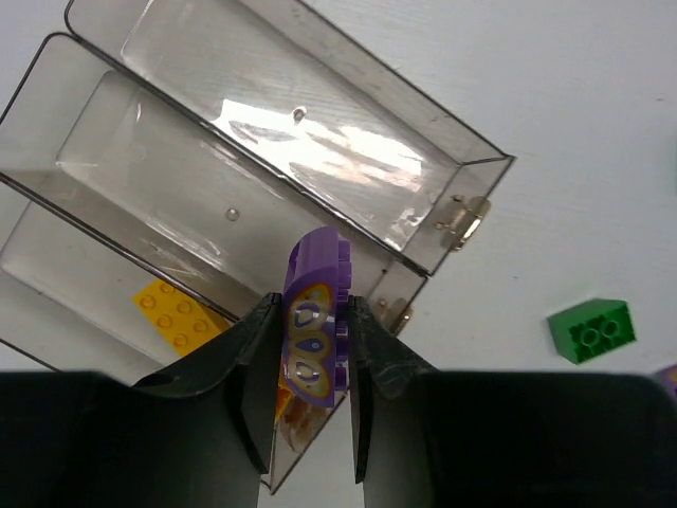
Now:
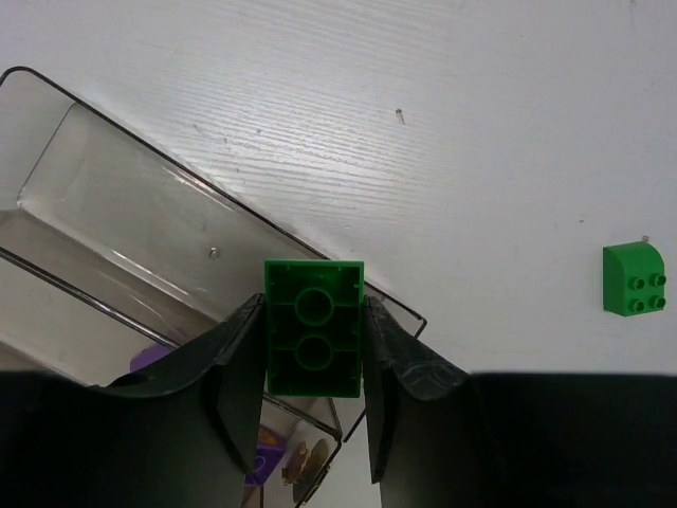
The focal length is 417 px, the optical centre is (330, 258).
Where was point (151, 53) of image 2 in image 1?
out of view
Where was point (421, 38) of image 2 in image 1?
out of view
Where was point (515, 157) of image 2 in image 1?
[595, 28]
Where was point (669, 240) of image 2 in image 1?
out of view
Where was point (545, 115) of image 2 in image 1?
out of view
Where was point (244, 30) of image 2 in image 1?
out of view
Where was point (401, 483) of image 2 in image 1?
on the gripper
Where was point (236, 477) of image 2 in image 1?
on the gripper
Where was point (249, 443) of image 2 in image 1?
on the gripper
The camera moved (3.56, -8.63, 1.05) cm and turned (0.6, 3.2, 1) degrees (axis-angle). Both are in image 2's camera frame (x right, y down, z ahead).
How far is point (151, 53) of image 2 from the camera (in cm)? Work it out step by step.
Match in image 1: out of view, so can't triangulate
Depth by eye: about 23.7 cm
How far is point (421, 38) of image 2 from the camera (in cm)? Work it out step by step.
Match in image 1: out of view, so can't triangulate
Depth by eye: about 25.7 cm
